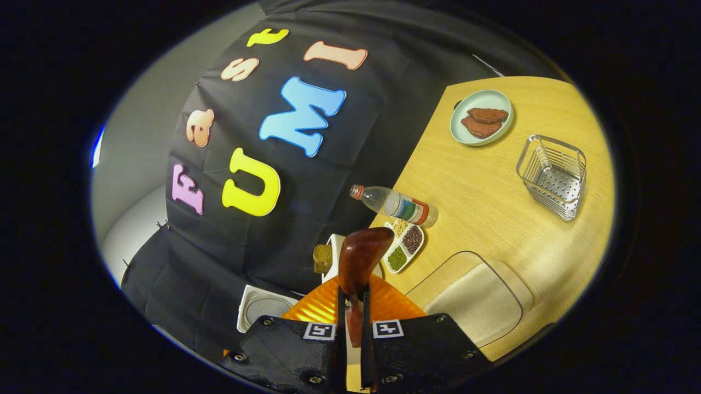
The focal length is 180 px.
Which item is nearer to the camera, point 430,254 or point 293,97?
point 430,254

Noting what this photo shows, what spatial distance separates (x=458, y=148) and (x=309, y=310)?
1.727 ft

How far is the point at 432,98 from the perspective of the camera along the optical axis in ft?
1.958

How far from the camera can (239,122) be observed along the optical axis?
637 mm

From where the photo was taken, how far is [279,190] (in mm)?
767

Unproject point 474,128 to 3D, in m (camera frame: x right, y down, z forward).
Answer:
(0.316, -0.210, 0.340)

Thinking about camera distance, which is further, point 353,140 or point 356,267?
point 353,140

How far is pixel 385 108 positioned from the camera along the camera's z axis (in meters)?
0.635

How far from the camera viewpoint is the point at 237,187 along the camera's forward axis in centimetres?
74.2

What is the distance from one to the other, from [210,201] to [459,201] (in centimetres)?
108.4

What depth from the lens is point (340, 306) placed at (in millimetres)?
89

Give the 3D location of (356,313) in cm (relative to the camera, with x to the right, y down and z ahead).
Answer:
(0.3, 8.5, 9.4)

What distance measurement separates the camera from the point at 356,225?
0.856m

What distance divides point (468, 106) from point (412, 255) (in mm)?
520

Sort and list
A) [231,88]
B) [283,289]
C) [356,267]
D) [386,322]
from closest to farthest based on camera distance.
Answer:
1. [386,322]
2. [356,267]
3. [231,88]
4. [283,289]

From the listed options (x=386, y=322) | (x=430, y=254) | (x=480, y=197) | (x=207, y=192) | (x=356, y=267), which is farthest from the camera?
(x=207, y=192)

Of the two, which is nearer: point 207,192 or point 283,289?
point 207,192

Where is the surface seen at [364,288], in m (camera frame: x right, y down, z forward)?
(0.009, 0.068, 0.108)

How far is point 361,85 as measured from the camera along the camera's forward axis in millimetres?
591

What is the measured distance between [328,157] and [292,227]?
0.424 metres

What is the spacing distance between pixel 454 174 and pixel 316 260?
49.2 centimetres

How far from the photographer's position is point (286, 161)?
28.50 inches

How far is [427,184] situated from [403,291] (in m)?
0.369
